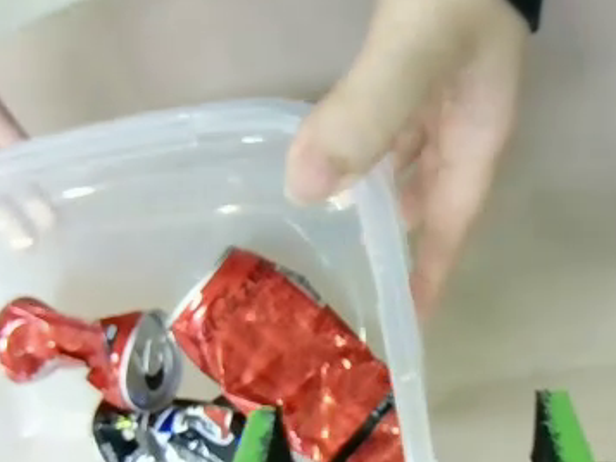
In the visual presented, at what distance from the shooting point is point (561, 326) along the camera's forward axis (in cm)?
37.3

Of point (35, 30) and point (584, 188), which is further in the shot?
point (35, 30)

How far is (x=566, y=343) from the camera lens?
1.226 feet

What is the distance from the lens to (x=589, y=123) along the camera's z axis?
1.144 ft

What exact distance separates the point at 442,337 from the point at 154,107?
0.863 ft

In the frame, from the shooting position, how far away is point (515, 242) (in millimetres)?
376

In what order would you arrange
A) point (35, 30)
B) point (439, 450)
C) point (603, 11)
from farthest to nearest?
1. point (35, 30)
2. point (439, 450)
3. point (603, 11)

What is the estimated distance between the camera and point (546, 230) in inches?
14.49

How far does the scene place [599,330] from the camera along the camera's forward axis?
14.37 inches

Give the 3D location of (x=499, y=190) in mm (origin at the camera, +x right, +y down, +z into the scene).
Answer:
(117, -26, 375)

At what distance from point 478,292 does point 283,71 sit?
194mm

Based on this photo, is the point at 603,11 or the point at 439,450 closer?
the point at 603,11

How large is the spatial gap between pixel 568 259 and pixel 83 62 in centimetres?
38.7

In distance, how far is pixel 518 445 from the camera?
396 millimetres

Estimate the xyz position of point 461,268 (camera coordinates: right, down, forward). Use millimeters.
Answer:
(97, 23, 390)

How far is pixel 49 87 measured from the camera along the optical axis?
485 millimetres

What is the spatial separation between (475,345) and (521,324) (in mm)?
34

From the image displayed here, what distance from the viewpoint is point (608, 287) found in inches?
14.14

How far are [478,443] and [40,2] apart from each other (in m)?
1.586

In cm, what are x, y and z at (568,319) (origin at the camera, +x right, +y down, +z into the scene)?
(16.5, 5.5, 37.1)

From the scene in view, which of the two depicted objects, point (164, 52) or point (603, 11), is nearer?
point (603, 11)

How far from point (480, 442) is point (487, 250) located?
13.6 cm

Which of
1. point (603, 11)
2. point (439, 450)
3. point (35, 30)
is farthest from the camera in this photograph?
point (35, 30)
